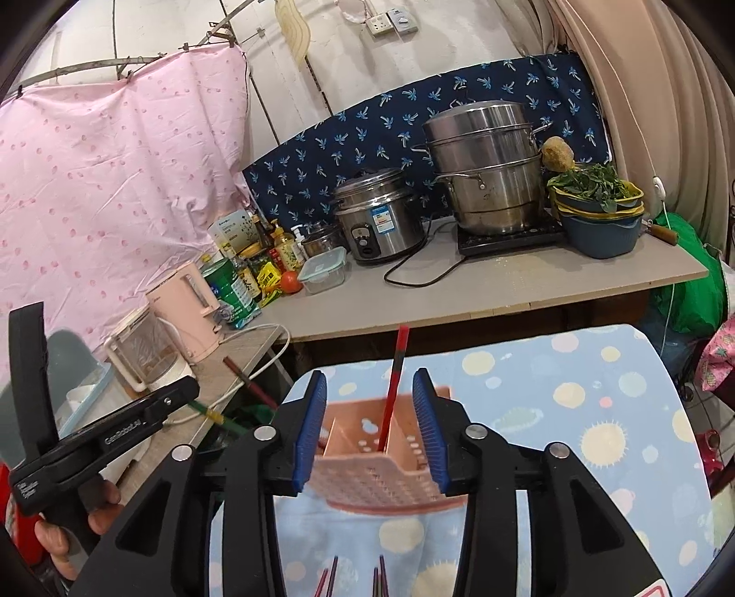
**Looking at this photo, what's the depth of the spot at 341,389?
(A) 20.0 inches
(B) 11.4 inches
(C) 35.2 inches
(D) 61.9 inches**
(A) 20.0 inches

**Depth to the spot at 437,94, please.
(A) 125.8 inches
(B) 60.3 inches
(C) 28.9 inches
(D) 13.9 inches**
(C) 28.9 inches

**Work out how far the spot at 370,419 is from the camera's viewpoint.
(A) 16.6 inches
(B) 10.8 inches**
(B) 10.8 inches

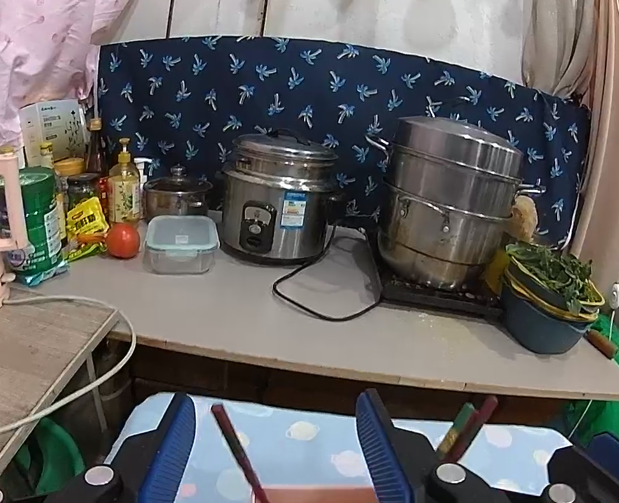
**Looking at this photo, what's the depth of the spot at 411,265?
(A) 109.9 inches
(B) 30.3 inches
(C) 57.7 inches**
(B) 30.3 inches

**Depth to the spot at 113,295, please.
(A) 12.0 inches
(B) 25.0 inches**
(B) 25.0 inches

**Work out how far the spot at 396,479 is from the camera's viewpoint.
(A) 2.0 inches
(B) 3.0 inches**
(B) 3.0 inches

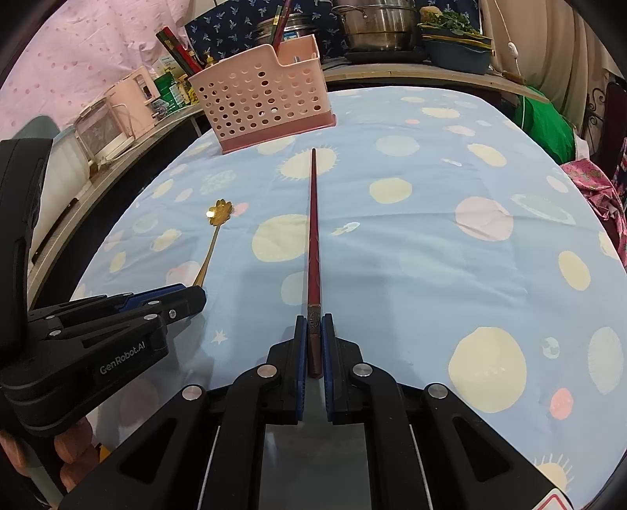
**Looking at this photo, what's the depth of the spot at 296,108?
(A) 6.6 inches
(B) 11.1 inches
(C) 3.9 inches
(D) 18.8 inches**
(B) 11.1 inches

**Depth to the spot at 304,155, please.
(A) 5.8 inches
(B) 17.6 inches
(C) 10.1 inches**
(C) 10.1 inches

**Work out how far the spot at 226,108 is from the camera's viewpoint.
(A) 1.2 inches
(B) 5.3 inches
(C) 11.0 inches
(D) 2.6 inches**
(C) 11.0 inches

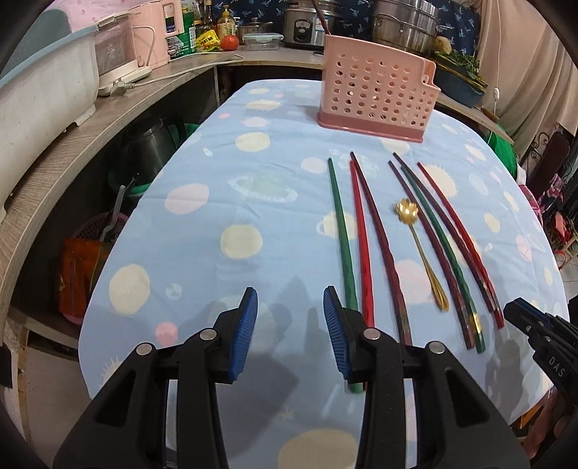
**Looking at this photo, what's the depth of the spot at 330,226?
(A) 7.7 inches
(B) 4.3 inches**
(A) 7.7 inches

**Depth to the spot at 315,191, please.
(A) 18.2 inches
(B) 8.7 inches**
(B) 8.7 inches

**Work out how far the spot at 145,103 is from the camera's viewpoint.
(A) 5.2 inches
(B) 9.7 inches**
(B) 9.7 inches

